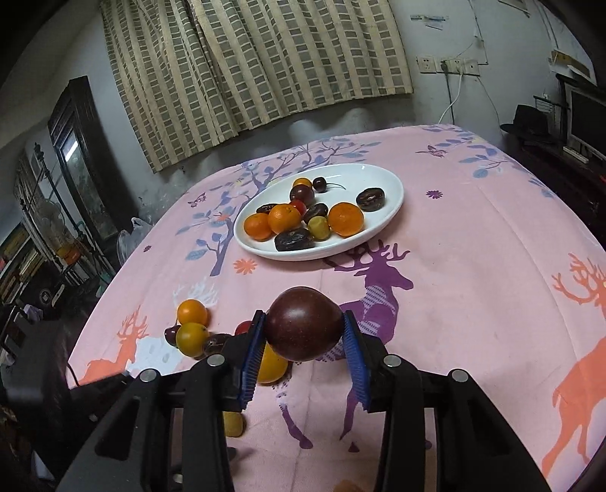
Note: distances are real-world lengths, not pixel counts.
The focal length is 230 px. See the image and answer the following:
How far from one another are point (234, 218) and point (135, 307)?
0.832 ft

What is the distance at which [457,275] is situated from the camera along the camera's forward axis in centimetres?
19.4

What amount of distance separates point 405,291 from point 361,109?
99.5cm

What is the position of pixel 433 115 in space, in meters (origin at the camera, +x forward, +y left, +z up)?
(0.831, -0.607, 0.670)

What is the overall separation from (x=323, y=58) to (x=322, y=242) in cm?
91.6

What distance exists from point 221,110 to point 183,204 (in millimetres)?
493

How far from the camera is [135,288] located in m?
0.359

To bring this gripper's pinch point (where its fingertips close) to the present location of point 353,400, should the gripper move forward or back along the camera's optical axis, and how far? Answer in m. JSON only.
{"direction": "forward", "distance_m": 0.019}

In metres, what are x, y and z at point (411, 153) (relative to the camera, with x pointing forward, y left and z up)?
(0.433, -0.232, 0.225)

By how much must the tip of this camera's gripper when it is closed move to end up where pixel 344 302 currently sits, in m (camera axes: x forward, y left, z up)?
(0.089, -0.037, -0.007)

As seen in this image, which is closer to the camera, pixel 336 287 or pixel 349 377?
pixel 349 377

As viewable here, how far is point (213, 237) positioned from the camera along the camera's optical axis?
408 mm

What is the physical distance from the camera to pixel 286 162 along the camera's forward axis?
57.3cm

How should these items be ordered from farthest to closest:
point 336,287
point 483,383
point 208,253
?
point 208,253 > point 336,287 > point 483,383

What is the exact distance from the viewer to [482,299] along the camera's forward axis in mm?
164

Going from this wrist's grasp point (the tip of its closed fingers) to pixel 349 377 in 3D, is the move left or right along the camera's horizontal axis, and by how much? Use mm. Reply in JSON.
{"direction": "right", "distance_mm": 34}

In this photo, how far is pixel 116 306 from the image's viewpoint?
0.335 m

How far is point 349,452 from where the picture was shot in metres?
0.117

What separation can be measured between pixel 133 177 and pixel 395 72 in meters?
1.659

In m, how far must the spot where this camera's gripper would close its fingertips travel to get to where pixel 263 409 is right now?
0.101

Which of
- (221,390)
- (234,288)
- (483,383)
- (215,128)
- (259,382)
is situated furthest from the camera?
(215,128)

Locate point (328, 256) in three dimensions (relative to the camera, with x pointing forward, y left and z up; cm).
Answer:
(25.7, -2.7, 0.2)

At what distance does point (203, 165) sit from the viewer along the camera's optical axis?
3.758ft

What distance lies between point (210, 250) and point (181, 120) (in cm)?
102.9

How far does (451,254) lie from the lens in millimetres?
215

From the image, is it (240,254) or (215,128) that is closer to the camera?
(240,254)

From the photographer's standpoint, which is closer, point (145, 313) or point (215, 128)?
point (145, 313)
